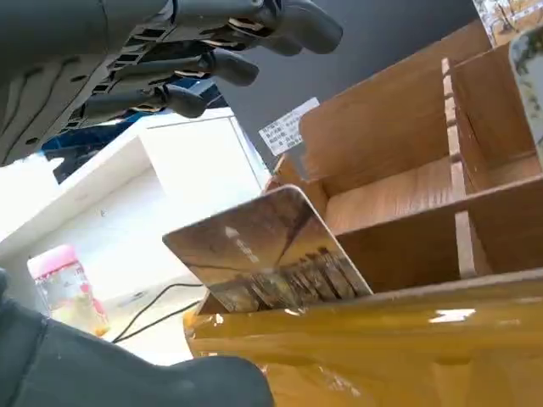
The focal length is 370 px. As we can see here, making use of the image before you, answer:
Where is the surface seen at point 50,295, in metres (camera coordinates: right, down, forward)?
(-0.300, 0.125, 0.473)

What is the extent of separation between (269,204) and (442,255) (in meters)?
0.061

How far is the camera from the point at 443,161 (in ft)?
0.702

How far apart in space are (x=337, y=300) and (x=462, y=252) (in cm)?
3.7

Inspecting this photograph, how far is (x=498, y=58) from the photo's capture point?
16.8 cm

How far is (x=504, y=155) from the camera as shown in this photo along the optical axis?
0.612 ft

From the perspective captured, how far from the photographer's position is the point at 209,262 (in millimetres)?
119

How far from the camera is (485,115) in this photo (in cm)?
18.2

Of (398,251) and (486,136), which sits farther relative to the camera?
(486,136)

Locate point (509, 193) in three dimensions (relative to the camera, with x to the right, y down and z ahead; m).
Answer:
(0.065, -0.003, 0.102)

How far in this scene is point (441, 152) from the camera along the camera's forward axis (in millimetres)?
216

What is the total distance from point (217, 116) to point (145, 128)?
144mm

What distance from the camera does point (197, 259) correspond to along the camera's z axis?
0.119 metres

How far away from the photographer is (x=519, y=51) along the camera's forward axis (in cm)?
7.0

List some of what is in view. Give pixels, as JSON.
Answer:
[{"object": "card", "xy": [266, 250]}]

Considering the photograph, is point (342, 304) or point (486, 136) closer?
point (342, 304)
